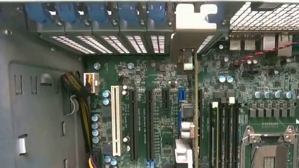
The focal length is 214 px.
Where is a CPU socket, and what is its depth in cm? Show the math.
Position in the image: (270, 163)
Edges: (240, 159), (297, 159)
Apparent size = 297 − 240 = 57 px
Actual size ≈ 7.7 cm
Distance from the camera = focal length × actual size / apparent size = 214 × 7.7 / 57 = 28.9 cm
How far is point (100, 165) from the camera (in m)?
0.264
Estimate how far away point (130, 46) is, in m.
0.214
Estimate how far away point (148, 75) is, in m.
0.267
